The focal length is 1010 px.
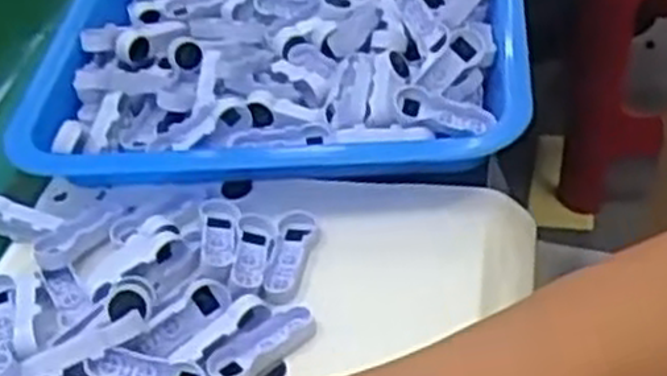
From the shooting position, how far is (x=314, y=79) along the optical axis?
0.538 metres

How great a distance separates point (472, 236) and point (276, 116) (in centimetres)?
12.7

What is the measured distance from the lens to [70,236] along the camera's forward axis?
484mm

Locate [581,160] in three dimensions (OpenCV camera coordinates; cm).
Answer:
(38.7, -4.3, 156.1)

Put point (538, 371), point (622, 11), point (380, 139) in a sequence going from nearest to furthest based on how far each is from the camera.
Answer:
point (538, 371) < point (380, 139) < point (622, 11)

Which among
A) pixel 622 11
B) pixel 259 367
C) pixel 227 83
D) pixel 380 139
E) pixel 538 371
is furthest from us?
pixel 622 11

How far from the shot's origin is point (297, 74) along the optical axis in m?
0.548

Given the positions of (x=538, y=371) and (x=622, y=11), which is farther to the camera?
(x=622, y=11)

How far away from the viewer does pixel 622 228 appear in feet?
4.862

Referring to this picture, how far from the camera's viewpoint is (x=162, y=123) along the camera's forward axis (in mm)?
542

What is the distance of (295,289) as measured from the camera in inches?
17.85

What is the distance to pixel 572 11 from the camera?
1.283 m

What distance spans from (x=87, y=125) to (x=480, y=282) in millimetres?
238

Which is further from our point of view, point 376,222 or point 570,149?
point 570,149

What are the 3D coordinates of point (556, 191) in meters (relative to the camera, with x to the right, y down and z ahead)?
(0.338, 0.006, 1.518)

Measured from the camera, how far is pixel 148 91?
551 millimetres

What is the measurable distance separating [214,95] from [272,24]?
7.0 centimetres

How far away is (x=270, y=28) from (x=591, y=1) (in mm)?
790

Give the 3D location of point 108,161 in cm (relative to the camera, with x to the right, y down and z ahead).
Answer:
(-10.8, -1.3, 49.6)

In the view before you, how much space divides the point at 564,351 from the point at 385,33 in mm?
262

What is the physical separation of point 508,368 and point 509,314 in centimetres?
3.2

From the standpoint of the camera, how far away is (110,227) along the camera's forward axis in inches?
19.20

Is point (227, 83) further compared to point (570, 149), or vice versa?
point (570, 149)
